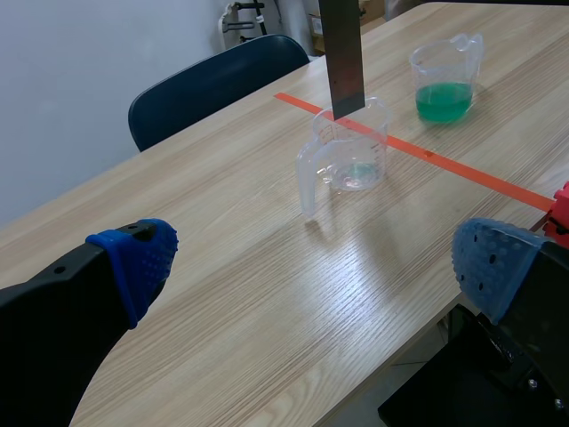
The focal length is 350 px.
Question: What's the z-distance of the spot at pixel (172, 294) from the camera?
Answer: roughly 15.7 in

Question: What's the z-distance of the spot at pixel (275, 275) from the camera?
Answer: roughly 15.0 in

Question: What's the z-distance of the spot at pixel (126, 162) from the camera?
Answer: roughly 26.2 in

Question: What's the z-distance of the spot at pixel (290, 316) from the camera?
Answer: roughly 13.4 in

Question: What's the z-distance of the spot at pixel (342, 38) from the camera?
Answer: roughly 12.4 in

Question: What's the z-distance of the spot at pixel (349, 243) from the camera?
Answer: roughly 15.3 in

